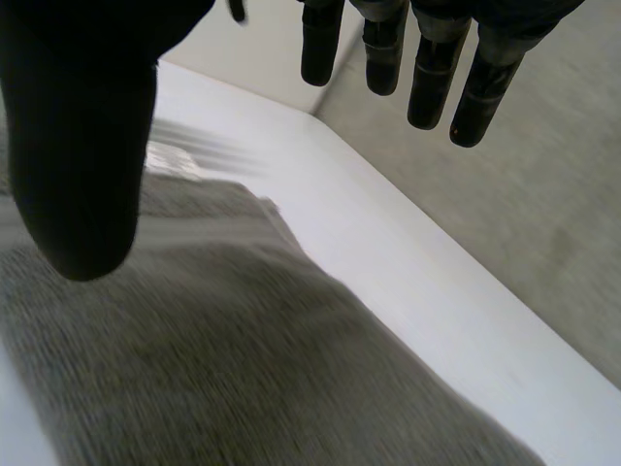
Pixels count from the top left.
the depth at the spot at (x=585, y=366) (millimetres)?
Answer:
518 millimetres
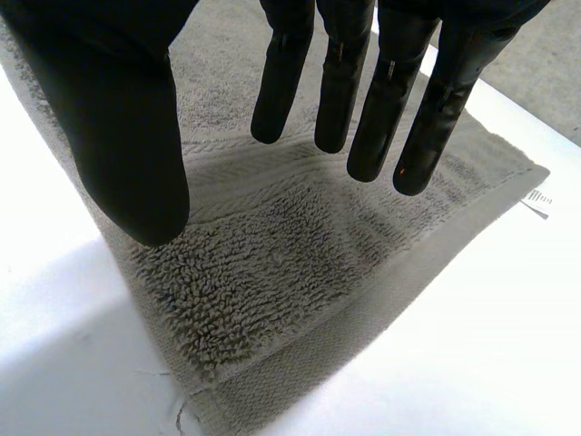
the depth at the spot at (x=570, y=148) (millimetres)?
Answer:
540 millimetres
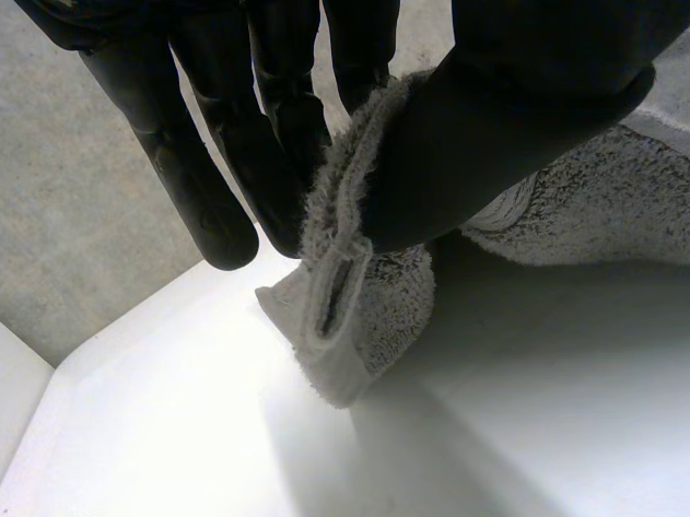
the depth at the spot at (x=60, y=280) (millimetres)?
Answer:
628 millimetres
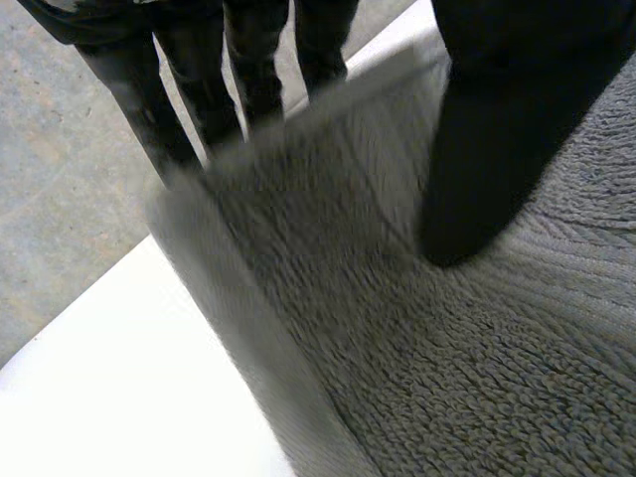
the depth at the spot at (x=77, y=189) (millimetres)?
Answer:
469 millimetres
